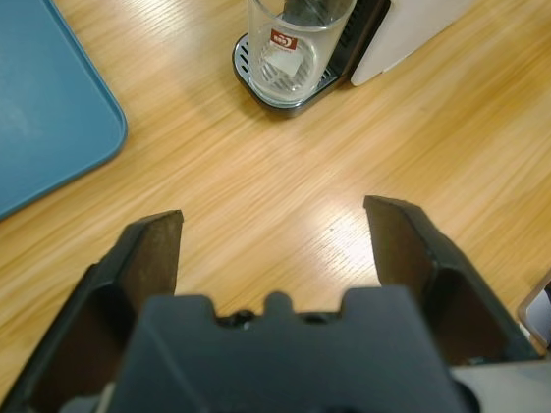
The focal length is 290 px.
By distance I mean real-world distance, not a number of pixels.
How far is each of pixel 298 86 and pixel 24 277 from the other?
0.271m

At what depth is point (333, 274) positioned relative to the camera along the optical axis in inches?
10.35

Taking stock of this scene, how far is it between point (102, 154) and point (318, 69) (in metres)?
0.196

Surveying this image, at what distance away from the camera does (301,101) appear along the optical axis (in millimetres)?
273

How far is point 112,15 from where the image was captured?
0.965ft

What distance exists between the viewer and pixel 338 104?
1.006 ft

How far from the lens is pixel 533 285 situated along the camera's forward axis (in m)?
0.288

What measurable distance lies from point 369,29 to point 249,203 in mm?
166

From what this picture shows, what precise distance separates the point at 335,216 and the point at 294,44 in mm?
145

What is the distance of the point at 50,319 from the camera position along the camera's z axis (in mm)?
222

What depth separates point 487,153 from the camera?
12.49 inches

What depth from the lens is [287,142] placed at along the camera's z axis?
288 mm

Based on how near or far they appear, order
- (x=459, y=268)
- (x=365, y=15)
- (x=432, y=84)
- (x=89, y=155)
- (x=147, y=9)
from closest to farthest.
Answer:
(x=459, y=268)
(x=365, y=15)
(x=89, y=155)
(x=147, y=9)
(x=432, y=84)

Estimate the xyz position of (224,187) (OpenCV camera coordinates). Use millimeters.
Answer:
(-47, -17, 269)

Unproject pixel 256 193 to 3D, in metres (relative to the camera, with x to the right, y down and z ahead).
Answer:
(-0.017, -0.012, 0.271)

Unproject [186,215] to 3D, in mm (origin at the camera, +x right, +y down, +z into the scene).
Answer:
(-79, 8, 258)

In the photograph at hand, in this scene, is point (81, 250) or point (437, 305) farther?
point (81, 250)

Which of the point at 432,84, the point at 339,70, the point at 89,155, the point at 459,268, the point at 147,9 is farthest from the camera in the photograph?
the point at 432,84

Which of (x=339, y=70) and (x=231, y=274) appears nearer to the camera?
(x=231, y=274)

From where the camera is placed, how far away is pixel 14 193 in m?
0.240

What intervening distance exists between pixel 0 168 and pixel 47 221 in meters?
0.062

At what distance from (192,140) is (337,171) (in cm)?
14.0
